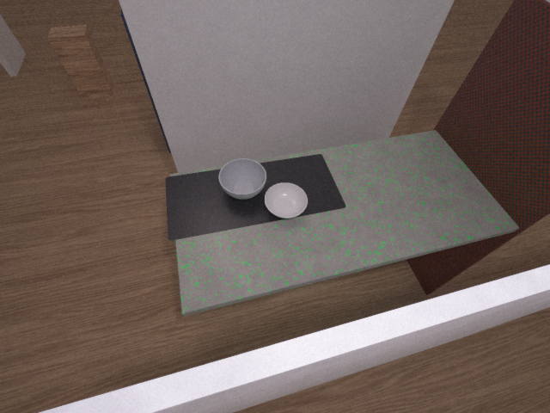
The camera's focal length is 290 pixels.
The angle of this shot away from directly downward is 35 degrees.
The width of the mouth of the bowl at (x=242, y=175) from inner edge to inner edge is 6.1in.
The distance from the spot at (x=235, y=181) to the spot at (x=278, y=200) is 6.9in.
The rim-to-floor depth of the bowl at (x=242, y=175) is 2.9in.
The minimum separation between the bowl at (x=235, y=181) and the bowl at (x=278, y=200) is 0.7in.
